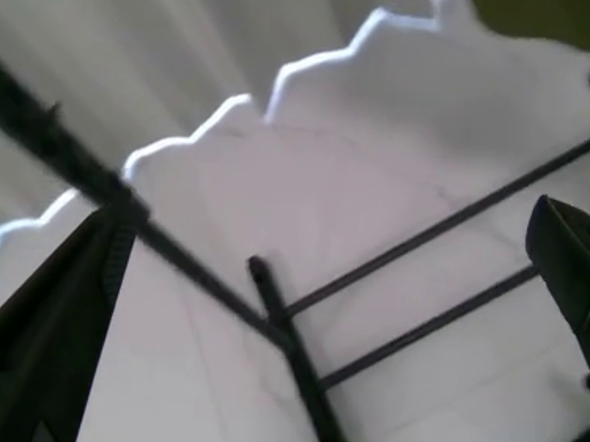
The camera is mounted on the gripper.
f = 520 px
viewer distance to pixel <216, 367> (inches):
34.4
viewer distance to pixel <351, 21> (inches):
44.6
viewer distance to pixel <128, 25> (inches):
38.4
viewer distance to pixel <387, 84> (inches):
42.7
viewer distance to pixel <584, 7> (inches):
16.4
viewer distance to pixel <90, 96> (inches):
41.9
